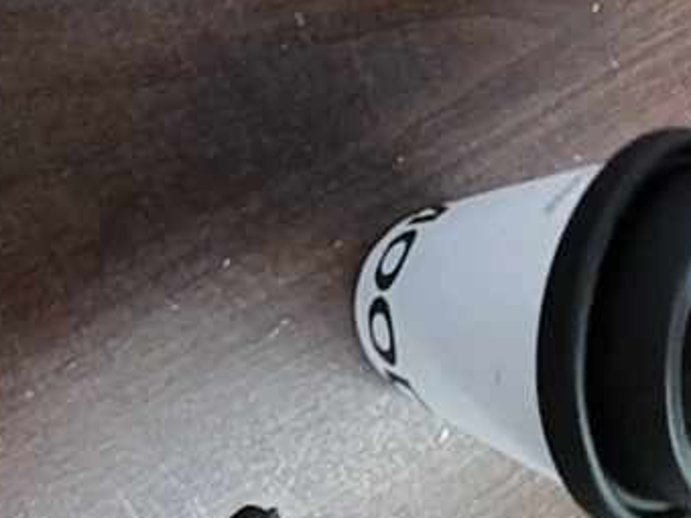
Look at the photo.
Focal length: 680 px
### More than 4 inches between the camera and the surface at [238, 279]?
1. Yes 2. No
1

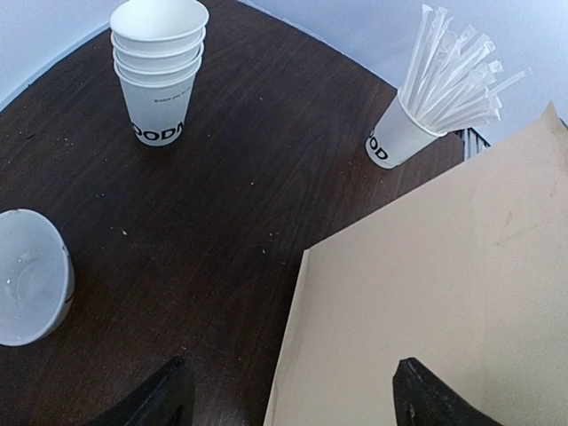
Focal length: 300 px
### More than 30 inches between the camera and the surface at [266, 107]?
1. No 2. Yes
1

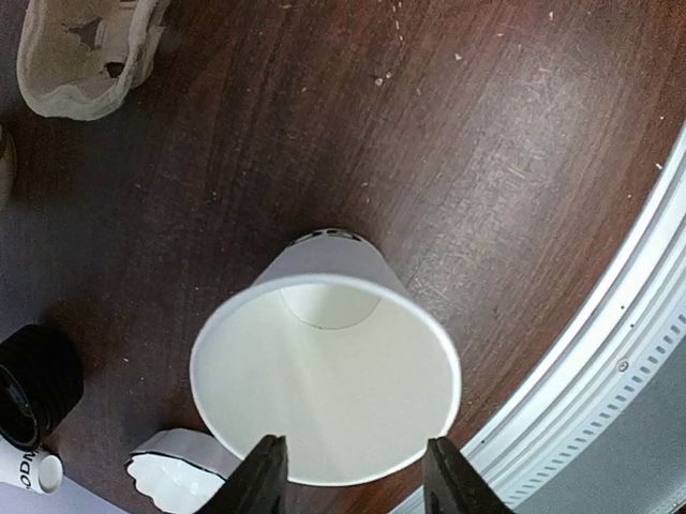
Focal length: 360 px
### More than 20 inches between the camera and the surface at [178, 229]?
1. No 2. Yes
1

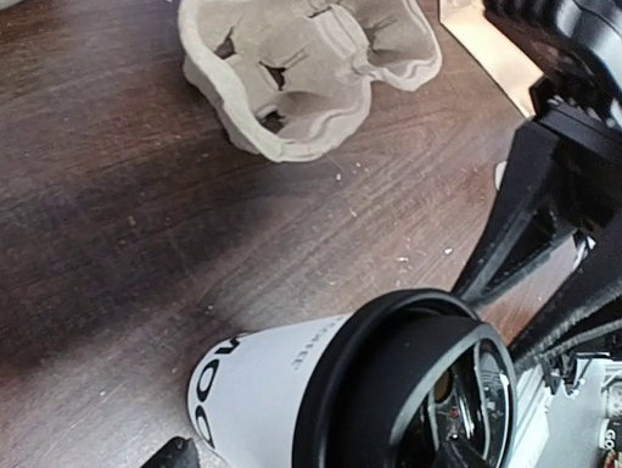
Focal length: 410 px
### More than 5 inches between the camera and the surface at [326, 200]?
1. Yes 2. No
1

